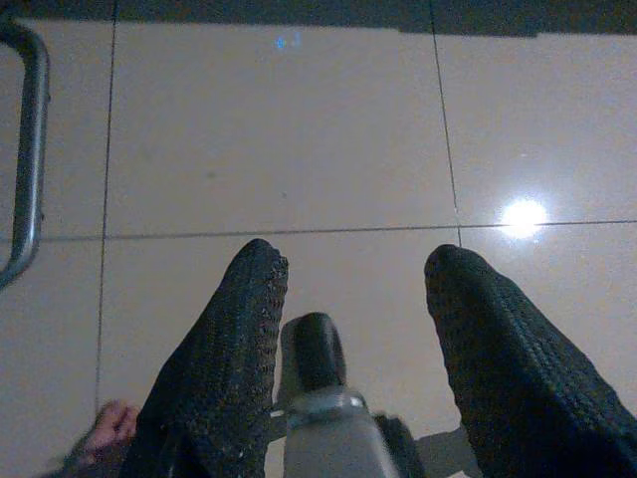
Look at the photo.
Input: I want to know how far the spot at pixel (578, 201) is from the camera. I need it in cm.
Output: about 71.9 cm
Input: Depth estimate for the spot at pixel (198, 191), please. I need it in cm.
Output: about 64.8 cm
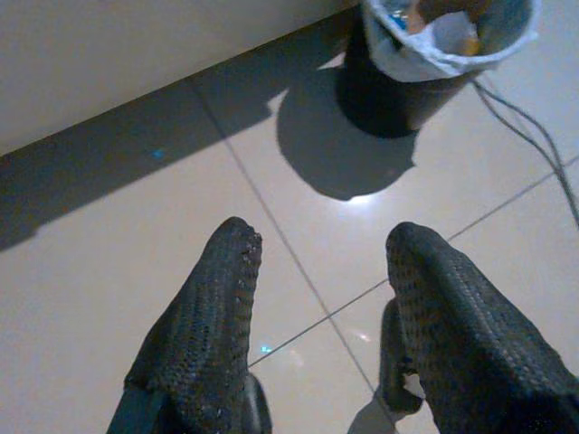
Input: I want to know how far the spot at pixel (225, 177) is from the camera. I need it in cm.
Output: about 67.3 cm
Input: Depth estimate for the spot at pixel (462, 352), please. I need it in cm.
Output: about 6.4 cm
